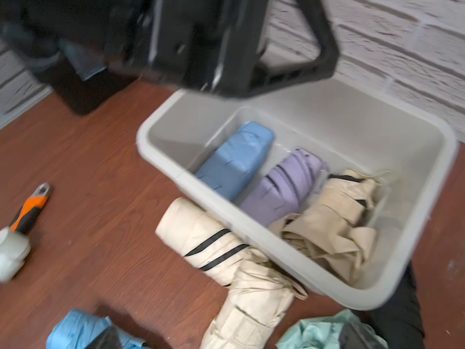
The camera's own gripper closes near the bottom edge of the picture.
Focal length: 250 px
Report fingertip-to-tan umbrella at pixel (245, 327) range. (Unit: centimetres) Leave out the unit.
18.6
